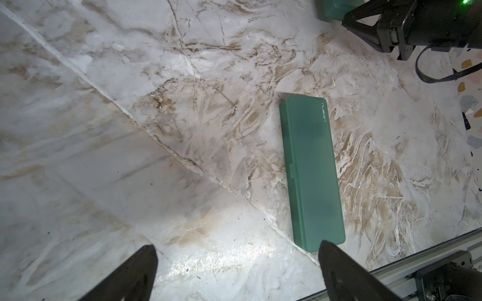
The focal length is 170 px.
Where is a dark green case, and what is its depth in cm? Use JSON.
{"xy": [313, 191], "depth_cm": 22.1}
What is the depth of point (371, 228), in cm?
28.9
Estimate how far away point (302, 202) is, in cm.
21.3
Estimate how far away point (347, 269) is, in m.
0.072
